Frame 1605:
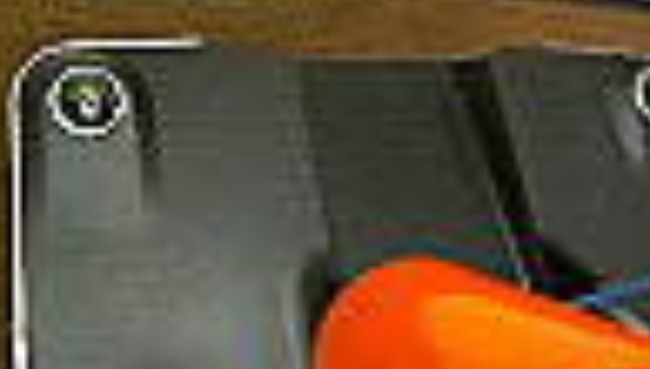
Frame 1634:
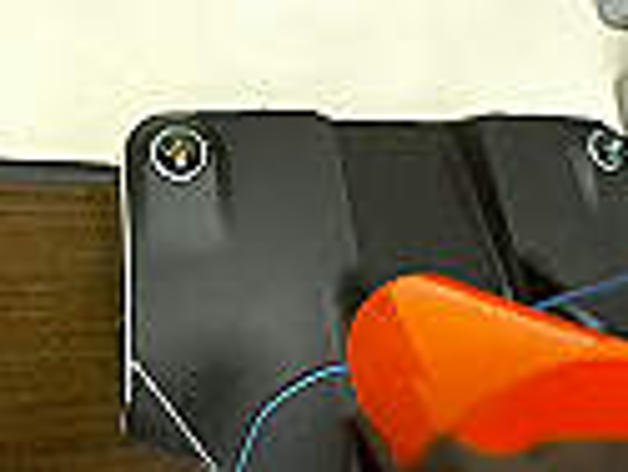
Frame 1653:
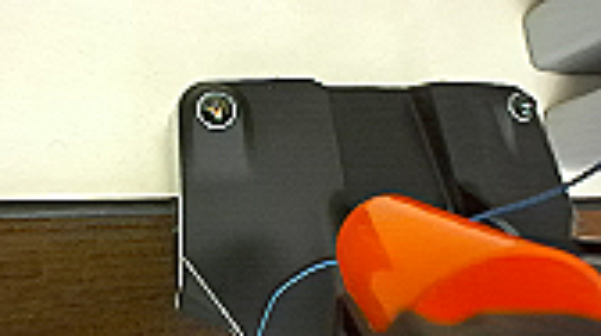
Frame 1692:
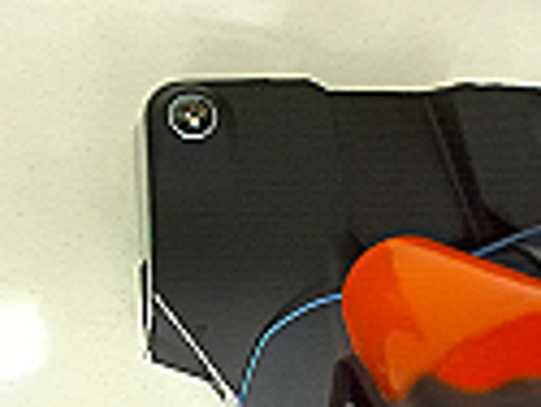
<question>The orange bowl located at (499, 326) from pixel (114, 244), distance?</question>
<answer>approximately 27.0in</answer>
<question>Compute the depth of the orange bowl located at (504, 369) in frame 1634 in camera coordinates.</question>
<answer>approximately 4.5in</answer>
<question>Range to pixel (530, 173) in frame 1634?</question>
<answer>approximately 22.5in</answer>
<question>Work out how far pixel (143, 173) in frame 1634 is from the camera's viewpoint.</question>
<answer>approximately 17.3in</answer>
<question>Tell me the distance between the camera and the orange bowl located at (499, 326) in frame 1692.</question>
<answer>approximately 3.7in</answer>
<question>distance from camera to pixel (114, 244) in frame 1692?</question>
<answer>approximately 27.5in</answer>
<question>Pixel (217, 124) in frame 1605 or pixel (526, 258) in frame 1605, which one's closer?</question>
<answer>pixel (217, 124) in frame 1605</answer>
